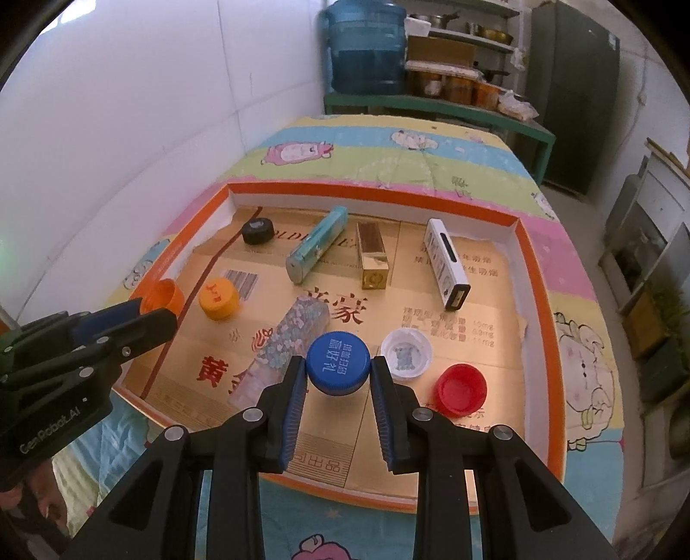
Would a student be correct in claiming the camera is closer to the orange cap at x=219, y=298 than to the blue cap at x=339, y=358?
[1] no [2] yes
[1]

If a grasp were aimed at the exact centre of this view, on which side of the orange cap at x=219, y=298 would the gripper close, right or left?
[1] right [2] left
[1]

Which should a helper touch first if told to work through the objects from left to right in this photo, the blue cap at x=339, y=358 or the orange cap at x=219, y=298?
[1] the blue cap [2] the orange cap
[2]

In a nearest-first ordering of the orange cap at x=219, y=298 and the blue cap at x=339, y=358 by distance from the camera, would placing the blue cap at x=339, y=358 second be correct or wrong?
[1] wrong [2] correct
[1]

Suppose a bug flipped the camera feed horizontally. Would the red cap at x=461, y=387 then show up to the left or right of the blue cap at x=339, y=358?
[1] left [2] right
[1]

